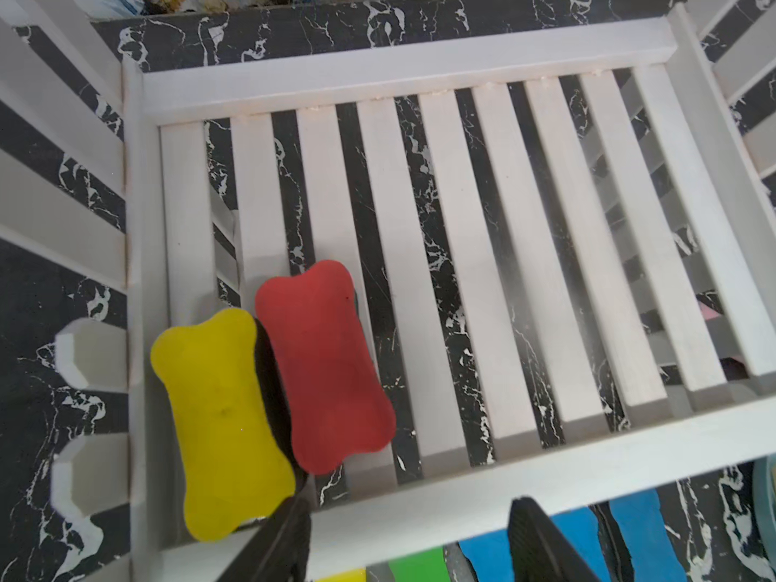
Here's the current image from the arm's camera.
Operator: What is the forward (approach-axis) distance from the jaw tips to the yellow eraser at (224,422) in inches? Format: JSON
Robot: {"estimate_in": 1.4}
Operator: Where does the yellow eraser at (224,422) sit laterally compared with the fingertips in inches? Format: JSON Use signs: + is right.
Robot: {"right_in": -2.6}
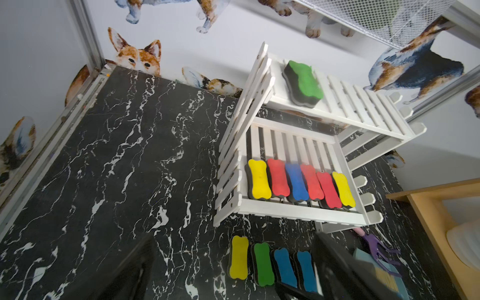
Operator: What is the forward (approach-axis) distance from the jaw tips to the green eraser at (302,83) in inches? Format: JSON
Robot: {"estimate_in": 6.7}
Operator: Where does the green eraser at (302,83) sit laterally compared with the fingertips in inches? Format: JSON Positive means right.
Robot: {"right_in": 3.5}
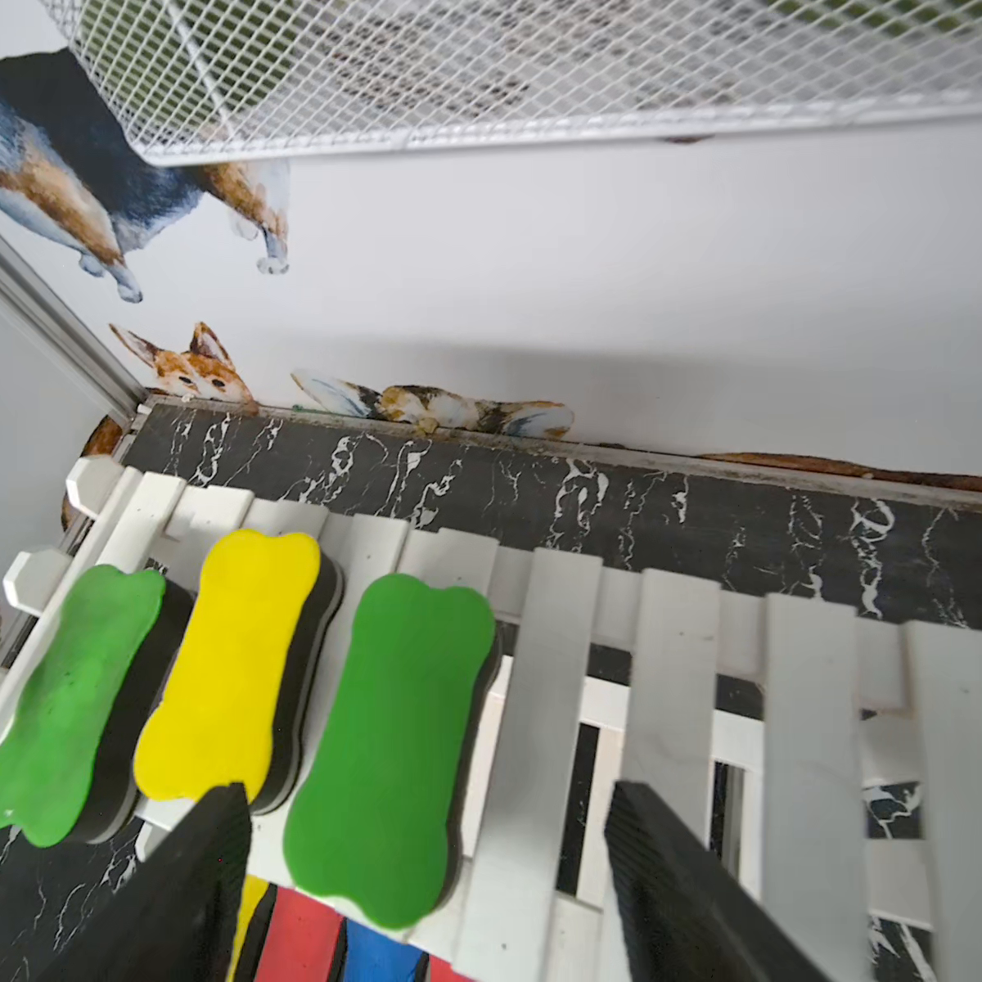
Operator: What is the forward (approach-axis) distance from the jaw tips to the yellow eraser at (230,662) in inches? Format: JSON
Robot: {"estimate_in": 2.1}
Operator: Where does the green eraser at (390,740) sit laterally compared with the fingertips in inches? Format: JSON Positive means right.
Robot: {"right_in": -0.6}
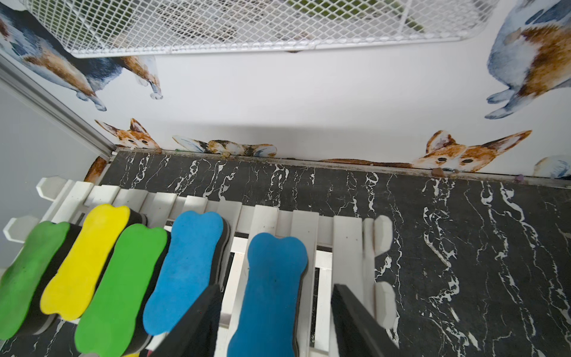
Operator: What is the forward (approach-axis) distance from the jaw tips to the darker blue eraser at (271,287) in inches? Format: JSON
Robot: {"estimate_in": 0.7}
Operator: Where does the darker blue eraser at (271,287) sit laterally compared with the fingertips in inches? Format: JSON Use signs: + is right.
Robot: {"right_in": -0.3}
